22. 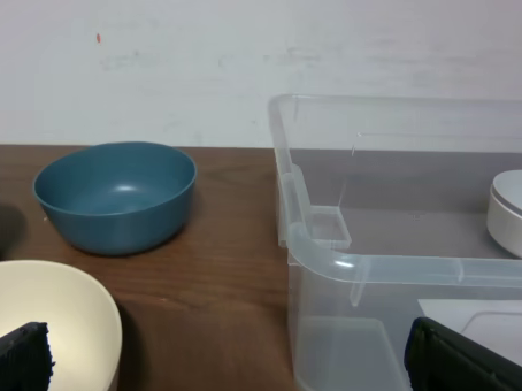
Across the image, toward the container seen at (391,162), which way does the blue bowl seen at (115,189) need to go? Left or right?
Right.
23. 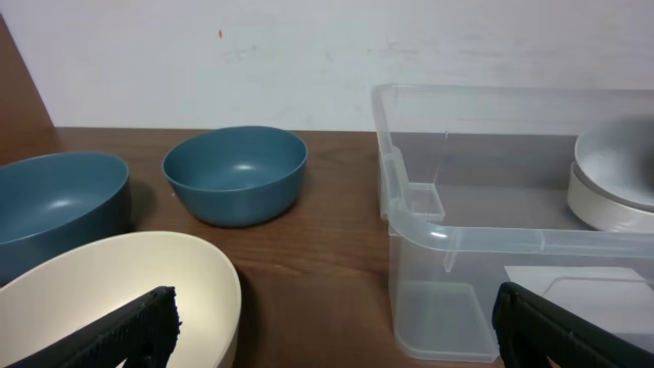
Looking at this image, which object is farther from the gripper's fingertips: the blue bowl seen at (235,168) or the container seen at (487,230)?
The blue bowl.
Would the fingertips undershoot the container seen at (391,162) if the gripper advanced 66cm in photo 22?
No.
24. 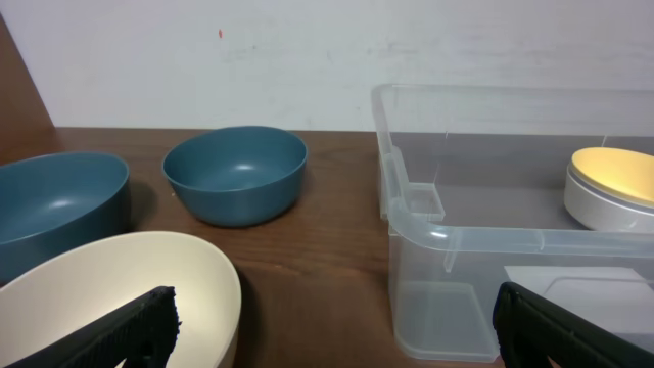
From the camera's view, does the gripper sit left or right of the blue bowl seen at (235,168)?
Right.
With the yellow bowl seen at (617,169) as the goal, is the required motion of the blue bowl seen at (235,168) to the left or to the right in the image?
Right.
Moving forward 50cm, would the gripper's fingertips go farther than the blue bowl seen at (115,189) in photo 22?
Yes.
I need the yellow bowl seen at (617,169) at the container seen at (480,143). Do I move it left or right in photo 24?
Left.
